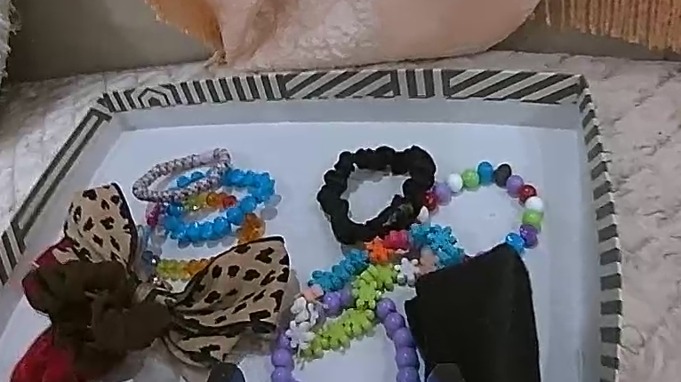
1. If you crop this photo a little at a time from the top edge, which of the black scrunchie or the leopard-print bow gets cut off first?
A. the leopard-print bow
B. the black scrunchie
B
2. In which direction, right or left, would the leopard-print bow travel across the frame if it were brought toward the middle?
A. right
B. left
A
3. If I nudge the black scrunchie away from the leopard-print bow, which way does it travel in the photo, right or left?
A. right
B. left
A
